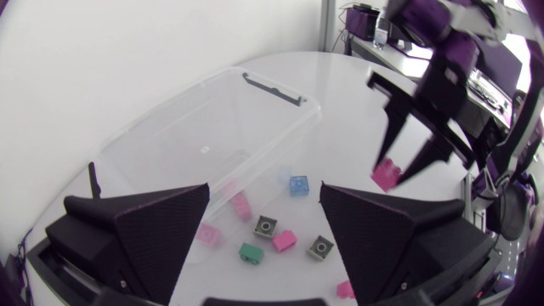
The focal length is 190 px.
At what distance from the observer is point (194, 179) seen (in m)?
0.36

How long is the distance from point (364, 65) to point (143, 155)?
87.4cm

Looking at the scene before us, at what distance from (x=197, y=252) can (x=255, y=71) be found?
618mm

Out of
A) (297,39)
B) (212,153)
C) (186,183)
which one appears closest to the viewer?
(186,183)

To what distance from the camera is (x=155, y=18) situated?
40.5cm

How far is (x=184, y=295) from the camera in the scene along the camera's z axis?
8.10 inches

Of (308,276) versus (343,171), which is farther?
(343,171)

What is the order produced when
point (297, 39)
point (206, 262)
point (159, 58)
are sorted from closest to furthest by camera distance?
point (206, 262) → point (159, 58) → point (297, 39)

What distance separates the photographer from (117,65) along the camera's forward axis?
385 millimetres

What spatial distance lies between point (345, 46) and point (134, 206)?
158.1 cm

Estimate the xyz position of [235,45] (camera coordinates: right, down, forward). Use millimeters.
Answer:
(-116, -374, 705)

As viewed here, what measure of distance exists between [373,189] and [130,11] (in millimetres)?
718

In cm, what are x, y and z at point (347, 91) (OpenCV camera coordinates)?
(27.5, -15.6, 58.2)

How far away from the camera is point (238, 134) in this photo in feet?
1.31

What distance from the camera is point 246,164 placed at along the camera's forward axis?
0.17 meters

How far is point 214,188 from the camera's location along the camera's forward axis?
15.2 centimetres

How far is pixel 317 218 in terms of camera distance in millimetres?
301

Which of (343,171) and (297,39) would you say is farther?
(297,39)

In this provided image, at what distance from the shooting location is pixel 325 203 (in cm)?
9.7

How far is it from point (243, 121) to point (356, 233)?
0.33 meters

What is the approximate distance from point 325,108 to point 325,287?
0.44 m

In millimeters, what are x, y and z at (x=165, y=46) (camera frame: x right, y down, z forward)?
(-298, -279, 480)

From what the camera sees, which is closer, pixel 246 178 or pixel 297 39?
pixel 246 178
